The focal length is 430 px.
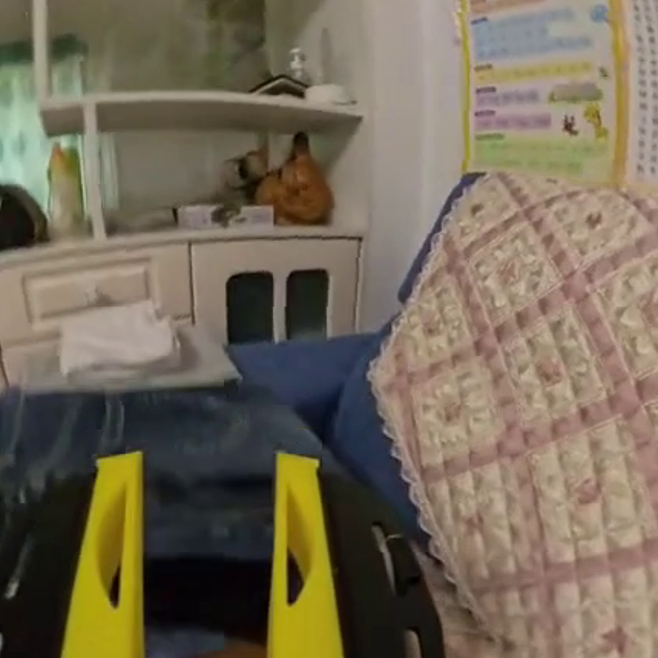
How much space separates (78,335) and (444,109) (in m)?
1.50

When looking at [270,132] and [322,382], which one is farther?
[270,132]

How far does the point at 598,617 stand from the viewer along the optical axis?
1.596ft

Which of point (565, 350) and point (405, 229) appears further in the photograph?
point (405, 229)

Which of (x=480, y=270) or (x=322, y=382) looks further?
(x=322, y=382)

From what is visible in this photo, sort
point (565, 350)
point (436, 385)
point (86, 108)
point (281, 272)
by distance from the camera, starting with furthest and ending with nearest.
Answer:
point (281, 272), point (86, 108), point (436, 385), point (565, 350)

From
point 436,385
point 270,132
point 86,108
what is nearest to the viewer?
point 436,385

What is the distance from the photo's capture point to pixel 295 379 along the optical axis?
3.670 feet

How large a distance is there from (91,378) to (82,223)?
0.71 m

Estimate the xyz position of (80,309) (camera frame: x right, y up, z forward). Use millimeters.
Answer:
(-751, 98, 1196)

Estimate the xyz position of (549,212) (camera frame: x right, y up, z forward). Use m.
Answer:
(0.461, 0.261, 0.865)

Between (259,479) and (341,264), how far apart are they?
1265 mm

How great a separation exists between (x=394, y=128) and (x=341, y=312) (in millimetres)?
757

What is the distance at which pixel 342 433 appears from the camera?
106.0 centimetres

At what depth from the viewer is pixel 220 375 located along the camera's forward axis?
84.9cm

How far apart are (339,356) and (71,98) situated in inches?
42.23

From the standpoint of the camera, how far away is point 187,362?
2.889 feet

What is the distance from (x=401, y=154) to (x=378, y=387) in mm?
1059

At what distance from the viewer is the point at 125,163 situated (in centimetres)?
182.9

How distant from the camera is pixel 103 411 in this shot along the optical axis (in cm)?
69.4

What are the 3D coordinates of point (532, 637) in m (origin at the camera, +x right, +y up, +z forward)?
(0.370, -0.463, 0.554)

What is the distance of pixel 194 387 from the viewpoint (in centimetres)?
82.0

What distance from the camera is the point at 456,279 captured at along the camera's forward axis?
3.240 feet
